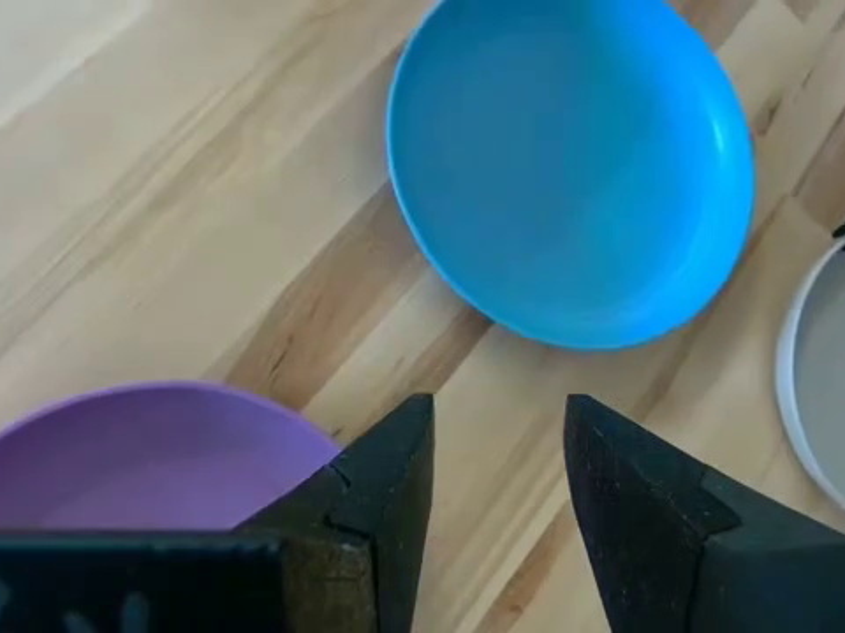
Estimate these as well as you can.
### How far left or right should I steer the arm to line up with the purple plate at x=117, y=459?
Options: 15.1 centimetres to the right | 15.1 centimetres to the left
15.1 centimetres to the left

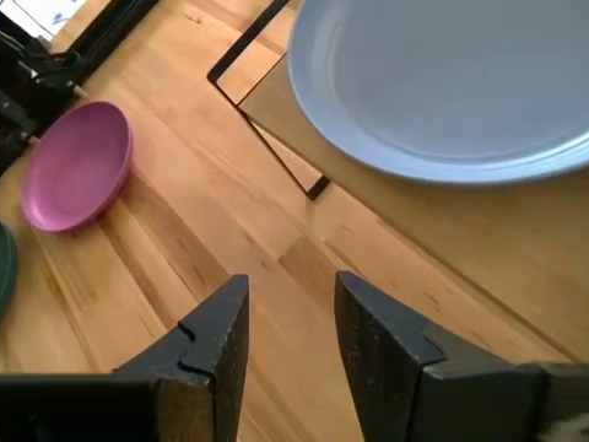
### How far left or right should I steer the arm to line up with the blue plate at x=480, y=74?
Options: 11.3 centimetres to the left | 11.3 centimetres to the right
11.3 centimetres to the right

